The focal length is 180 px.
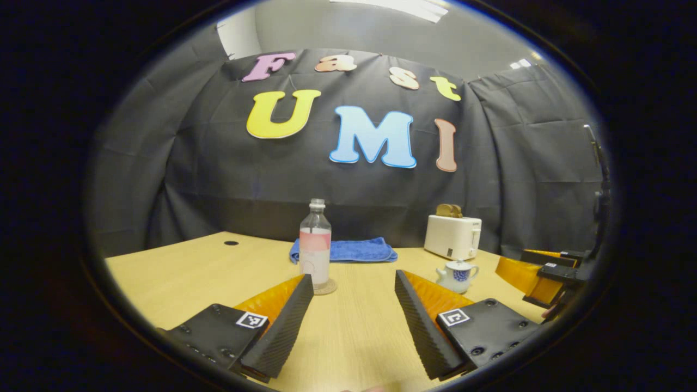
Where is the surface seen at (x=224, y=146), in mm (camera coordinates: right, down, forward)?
(-575, -272, 613)

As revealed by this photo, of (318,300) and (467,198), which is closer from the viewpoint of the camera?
(318,300)

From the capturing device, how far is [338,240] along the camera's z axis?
0.673 metres

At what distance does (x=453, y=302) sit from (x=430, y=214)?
0.710m

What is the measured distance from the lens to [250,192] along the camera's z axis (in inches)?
24.80

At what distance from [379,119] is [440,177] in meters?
0.414

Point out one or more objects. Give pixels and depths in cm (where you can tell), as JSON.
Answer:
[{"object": "wooden table", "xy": [174, 273]}, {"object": "water bottle", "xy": [315, 245]}, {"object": "small teapot", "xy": [456, 274], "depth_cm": 26.8}]

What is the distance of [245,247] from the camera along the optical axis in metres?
0.508

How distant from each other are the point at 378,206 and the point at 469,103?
105.5 centimetres

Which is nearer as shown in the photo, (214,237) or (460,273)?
(460,273)

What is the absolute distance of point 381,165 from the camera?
69.2cm

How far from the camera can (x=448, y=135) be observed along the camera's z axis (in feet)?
2.470

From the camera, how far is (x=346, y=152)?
0.673 meters

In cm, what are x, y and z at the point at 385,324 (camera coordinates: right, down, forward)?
(5.7, 22.8, 20.5)

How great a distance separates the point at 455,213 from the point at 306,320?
0.601m

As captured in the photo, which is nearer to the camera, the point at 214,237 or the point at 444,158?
the point at 214,237

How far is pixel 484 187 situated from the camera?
774 millimetres

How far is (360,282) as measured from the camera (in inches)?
14.59
